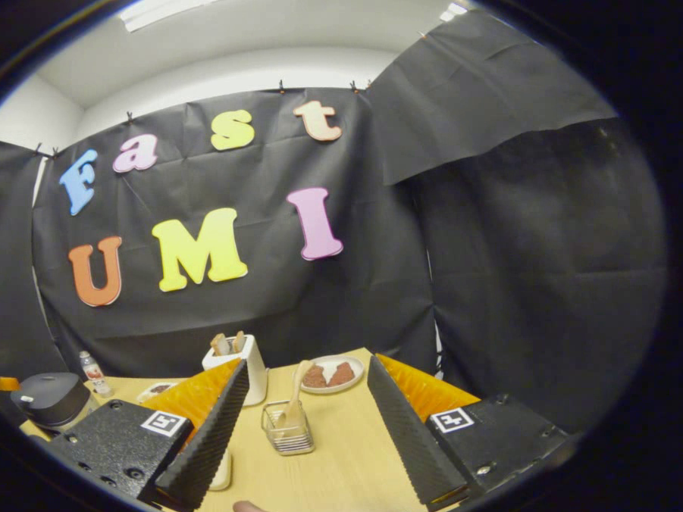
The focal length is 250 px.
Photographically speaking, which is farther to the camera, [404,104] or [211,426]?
[404,104]

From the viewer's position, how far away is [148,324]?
0.65 meters

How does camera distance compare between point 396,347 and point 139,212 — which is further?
point 396,347

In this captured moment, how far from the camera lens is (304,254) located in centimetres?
86.3

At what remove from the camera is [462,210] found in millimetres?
762

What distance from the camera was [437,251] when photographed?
0.93 meters

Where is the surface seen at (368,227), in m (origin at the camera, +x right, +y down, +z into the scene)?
(0.108, -0.129, 0.966)

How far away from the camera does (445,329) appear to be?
0.95 m

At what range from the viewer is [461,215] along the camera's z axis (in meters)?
0.77

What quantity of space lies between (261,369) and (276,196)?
684mm

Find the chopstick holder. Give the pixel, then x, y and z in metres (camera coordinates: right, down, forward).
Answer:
[286,435], at (-0.071, 0.324, 0.276)

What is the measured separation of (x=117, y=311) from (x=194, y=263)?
41.0 cm

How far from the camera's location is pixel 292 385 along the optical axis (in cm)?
57.3

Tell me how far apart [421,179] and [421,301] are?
22.43 inches

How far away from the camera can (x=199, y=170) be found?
78.8 cm

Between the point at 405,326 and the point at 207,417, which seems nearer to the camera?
the point at 207,417

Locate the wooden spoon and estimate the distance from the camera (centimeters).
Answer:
[295,403], 34.0 centimeters

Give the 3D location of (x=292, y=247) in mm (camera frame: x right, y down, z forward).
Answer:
(-176, -36, 859)

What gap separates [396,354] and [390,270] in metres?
0.43
